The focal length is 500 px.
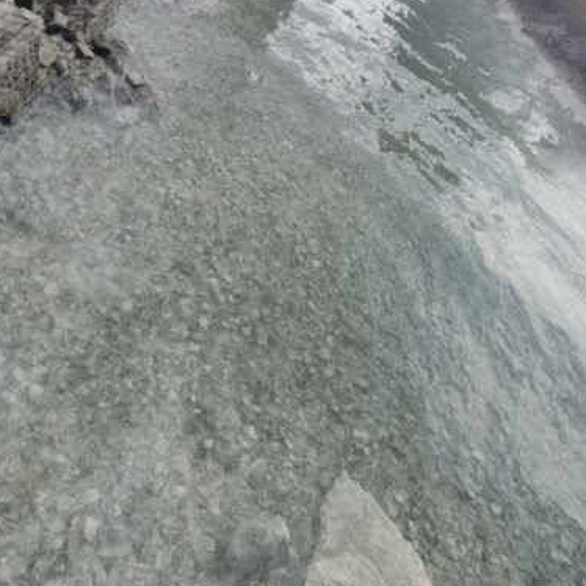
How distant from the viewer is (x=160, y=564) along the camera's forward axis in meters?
6.68

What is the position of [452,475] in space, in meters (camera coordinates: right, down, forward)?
(2.70, 3.08, 9.70)

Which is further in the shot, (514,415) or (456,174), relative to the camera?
(456,174)

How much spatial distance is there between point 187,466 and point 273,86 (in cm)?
1179

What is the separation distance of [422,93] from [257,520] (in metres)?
18.0

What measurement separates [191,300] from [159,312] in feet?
2.32

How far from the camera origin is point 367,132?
1606cm

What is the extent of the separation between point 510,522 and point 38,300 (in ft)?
28.6

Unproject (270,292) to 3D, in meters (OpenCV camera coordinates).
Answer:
(-0.50, -0.08, 10.12)

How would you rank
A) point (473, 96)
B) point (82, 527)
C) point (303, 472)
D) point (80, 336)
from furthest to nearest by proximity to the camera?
point (473, 96) → point (303, 472) → point (80, 336) → point (82, 527)

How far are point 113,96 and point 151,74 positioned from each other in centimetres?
202

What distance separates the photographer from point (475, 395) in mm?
11136

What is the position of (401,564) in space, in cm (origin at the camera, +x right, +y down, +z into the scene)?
(147, 375, 800)

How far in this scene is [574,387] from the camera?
12.7 m

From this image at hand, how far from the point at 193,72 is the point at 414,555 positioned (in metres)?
12.2

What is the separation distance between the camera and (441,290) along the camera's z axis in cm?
1275

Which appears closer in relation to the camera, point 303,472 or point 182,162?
point 303,472

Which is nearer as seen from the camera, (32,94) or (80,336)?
(80,336)

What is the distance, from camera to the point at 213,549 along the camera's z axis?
280 inches

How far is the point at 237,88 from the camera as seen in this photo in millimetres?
14029

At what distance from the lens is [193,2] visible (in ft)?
50.5

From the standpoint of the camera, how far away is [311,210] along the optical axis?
12294mm

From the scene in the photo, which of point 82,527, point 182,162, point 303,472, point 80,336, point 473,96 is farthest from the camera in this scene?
point 473,96
